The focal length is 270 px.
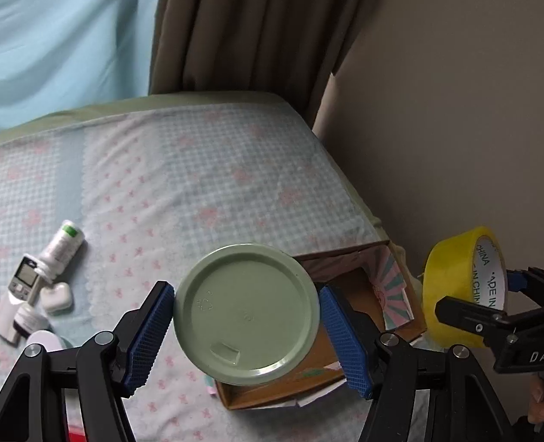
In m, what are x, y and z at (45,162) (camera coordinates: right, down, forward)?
(-0.499, -0.131, 0.420)

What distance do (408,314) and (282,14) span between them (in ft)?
2.67

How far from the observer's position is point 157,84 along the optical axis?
2.172ft

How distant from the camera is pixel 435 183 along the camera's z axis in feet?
1.91

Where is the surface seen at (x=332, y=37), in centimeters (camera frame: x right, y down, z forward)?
(19.6, -54.9, 64.9)

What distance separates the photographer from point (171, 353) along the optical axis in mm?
331

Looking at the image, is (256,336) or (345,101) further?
(345,101)

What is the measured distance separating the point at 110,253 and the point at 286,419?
38.5cm

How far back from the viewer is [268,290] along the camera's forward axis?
0.403ft

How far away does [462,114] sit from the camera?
464mm

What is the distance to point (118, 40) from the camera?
1.985 feet

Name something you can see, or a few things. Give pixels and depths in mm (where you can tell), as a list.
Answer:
- bed [204,179]: 513 mm
- small dark-capped bottle [28,321]
- white-lidded jar [41,341]

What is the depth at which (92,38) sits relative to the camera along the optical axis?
545mm

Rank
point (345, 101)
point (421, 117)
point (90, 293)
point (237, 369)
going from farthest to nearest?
1. point (345, 101)
2. point (421, 117)
3. point (90, 293)
4. point (237, 369)

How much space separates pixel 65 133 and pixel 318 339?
69.9 centimetres

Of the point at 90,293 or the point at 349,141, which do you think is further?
the point at 349,141

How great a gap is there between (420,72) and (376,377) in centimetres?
71.9

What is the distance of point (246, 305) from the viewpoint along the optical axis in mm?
120
